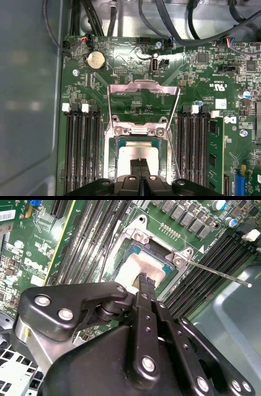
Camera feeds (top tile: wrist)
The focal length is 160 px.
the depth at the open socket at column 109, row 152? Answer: Roughly 18.0 cm.
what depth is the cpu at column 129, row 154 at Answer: Roughly 17.4 cm.
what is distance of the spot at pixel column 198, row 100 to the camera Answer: Roughly 18.5 cm.
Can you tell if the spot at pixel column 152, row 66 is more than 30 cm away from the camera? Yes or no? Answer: No.
